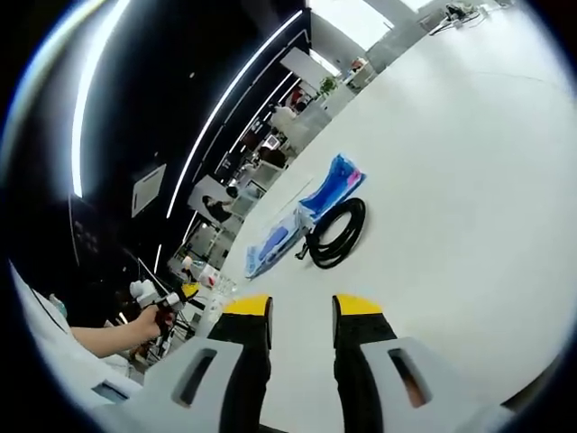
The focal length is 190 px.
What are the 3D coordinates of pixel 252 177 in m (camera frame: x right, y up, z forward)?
(-0.771, 0.572, 3.118)

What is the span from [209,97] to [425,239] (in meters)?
4.16

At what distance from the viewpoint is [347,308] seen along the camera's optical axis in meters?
0.09

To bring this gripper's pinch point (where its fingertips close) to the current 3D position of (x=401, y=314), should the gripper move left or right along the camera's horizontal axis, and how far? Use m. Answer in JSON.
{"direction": "right", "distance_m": 0.071}

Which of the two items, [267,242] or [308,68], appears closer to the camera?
[267,242]

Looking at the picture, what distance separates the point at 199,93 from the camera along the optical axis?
264.5 centimetres

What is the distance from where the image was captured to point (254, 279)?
440 mm

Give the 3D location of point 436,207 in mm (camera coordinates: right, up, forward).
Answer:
(134, 4, 150)

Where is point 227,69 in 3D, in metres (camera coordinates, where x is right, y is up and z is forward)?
(-1.389, 2.764, 2.776)

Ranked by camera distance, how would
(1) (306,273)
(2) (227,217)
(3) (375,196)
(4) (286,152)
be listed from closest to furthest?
(3) (375,196), (1) (306,273), (4) (286,152), (2) (227,217)

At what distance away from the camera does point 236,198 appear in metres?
3.20

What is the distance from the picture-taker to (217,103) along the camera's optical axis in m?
3.44

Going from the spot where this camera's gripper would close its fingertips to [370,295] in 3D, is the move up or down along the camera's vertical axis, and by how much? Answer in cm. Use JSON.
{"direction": "down", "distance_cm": 2.4}

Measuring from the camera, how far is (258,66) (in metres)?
3.97

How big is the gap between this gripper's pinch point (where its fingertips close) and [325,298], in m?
0.10

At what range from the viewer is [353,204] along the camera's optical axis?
265 millimetres

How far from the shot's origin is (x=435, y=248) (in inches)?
5.05

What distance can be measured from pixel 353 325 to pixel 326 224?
0.24 meters

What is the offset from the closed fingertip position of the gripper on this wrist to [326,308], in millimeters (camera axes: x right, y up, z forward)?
(20, -55, 65)

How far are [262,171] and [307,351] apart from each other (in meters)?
2.95

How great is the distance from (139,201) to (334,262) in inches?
157.13

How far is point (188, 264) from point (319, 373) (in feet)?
1.57

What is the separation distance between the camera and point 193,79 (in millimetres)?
2185

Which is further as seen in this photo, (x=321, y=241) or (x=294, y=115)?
(x=294, y=115)

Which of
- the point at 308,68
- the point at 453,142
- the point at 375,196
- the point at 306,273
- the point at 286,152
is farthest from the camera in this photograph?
the point at 308,68

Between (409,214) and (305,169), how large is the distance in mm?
583
